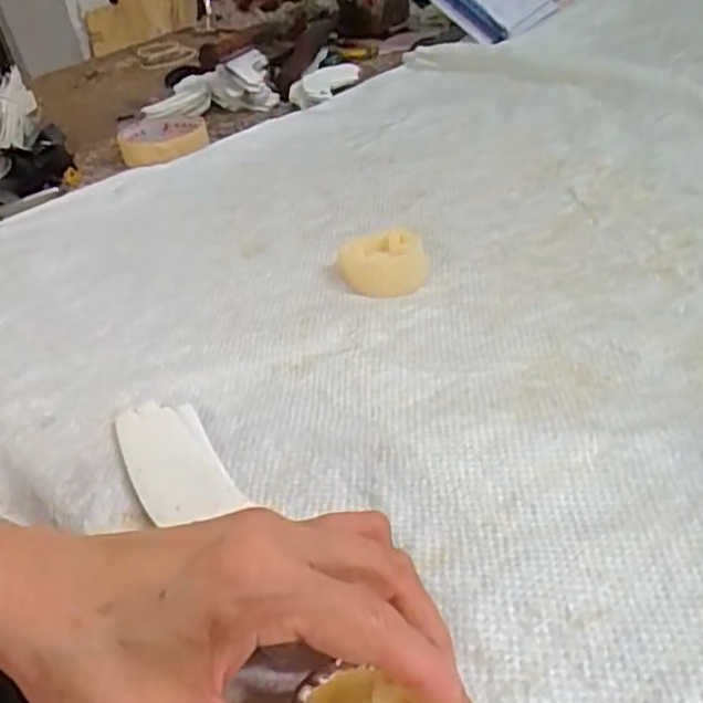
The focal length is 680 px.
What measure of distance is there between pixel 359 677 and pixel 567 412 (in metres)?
0.16

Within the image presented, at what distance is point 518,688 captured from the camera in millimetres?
216

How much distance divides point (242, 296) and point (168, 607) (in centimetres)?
27.4

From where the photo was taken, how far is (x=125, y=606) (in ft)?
0.59

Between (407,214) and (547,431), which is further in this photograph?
(407,214)

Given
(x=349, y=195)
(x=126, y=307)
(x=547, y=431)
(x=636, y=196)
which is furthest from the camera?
(x=349, y=195)

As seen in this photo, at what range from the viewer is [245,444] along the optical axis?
322mm

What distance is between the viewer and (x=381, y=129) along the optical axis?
654 mm

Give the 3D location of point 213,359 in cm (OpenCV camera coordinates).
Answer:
(-7.6, 0.5, 37.8)

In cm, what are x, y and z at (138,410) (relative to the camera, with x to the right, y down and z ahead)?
(-10.7, 3.0, 34.3)

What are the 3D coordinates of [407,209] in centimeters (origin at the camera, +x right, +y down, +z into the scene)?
(4.2, -10.7, 51.4)

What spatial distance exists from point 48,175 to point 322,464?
46.1cm

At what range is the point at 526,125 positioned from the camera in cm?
63.0

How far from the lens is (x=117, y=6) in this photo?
7.526ft

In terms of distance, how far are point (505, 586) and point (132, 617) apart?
0.13 meters

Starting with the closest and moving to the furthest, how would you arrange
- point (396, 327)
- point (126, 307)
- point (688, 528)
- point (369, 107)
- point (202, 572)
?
point (202, 572) < point (688, 528) < point (396, 327) < point (126, 307) < point (369, 107)

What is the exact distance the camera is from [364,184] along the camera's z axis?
1.855 ft

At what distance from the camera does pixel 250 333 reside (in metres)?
0.40

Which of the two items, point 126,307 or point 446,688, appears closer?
point 446,688

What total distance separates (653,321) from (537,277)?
2.93 inches

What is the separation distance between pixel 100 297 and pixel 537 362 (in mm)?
284

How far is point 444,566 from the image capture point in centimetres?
25.3

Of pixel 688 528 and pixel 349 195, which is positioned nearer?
pixel 688 528
